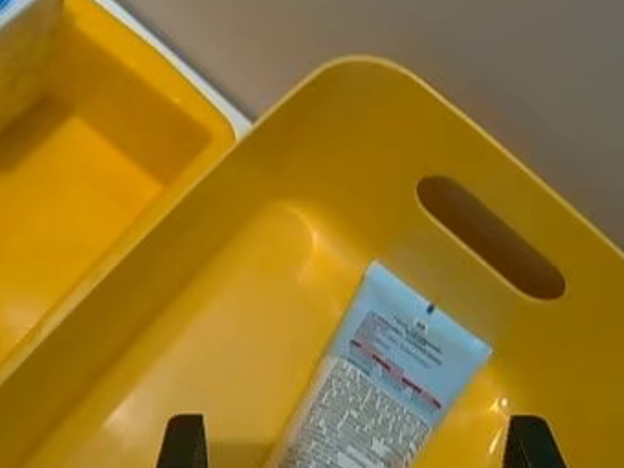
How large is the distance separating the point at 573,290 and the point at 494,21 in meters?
0.121

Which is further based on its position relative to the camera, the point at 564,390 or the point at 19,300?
the point at 564,390

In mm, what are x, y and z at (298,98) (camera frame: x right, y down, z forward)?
(-5, -51, 276)

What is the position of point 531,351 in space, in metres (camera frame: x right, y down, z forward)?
(0.109, 0.058, 0.353)

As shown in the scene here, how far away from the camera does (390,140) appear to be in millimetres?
313

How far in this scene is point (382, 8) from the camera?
290 mm

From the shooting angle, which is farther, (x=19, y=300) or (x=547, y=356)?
(x=547, y=356)

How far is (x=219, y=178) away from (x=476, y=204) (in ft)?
0.411

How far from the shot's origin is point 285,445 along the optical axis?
32.6cm

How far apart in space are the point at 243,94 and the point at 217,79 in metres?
0.017

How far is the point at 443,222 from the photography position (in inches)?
13.57

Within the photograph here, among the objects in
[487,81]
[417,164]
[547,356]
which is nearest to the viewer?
[487,81]

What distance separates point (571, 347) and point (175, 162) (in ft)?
0.666

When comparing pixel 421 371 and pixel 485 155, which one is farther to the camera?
pixel 421 371

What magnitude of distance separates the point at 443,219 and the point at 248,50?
0.124 m

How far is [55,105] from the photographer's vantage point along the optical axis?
35.5cm

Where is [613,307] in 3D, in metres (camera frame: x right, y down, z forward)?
(0.128, 0.031, 0.303)

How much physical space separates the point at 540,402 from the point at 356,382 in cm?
10.1

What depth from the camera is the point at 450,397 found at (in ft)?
1.176

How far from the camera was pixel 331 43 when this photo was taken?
0.320m

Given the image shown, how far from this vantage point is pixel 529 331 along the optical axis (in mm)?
344

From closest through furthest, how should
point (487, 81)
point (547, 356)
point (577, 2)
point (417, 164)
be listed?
point (577, 2) → point (487, 81) → point (417, 164) → point (547, 356)

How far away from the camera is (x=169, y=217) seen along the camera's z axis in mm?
243
